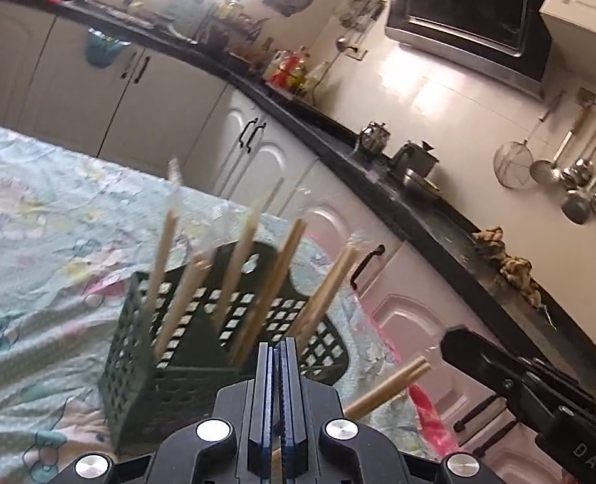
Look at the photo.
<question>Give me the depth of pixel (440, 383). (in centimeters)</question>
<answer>63.4</answer>
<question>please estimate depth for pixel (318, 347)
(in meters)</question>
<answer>0.336</answer>
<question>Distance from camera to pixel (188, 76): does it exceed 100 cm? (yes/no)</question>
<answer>Yes</answer>
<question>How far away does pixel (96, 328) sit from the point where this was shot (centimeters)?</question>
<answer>31.3</answer>
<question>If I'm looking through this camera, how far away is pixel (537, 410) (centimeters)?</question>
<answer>12.8</answer>
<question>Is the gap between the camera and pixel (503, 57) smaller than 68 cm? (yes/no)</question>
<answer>No</answer>
